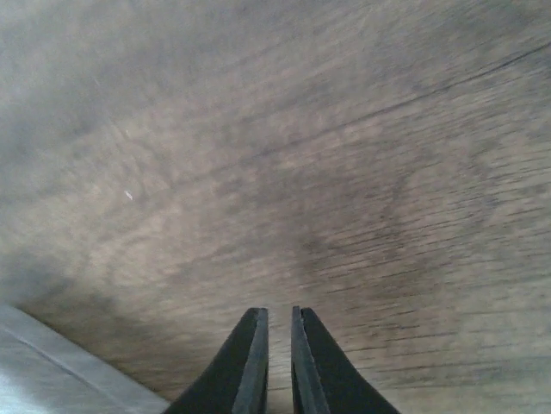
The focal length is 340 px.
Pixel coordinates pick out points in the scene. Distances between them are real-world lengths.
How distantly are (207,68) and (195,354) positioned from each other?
0.114 metres

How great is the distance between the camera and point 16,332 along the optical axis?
0.477 feet

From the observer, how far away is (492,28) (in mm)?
104

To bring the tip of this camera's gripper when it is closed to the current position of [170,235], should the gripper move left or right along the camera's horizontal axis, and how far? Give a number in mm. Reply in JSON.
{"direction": "left", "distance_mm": 43}

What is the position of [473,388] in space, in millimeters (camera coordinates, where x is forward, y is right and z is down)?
(96, 57, 52)

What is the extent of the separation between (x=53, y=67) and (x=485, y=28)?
0.627 feet

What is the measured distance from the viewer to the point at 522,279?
9.5 cm

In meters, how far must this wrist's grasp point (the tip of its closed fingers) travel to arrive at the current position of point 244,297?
0.030

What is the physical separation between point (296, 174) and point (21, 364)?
5.17 inches

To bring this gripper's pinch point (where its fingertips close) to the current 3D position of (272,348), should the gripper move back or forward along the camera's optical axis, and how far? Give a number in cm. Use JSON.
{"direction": "forward", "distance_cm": 2.2}

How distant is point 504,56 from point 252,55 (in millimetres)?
85

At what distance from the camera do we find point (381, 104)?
113 mm

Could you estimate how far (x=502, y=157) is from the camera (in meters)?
0.099

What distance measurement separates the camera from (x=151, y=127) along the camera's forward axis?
144mm

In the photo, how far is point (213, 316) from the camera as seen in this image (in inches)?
4.94

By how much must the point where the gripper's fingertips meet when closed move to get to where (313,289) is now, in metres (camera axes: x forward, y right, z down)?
(0.019, 0.012, -0.006)

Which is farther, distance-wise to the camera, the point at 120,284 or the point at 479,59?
the point at 120,284

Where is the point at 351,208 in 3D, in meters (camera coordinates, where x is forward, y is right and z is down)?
(0.113, 0.026, 0.000)

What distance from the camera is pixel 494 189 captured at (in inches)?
3.90

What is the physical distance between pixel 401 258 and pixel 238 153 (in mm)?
69

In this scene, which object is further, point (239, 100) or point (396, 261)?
point (239, 100)

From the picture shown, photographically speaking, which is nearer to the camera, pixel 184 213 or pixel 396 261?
pixel 396 261

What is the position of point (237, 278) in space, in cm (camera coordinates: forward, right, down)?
(12.4, -1.4, 2.6)

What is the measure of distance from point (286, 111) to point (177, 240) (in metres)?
0.066

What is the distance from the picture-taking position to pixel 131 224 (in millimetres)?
143
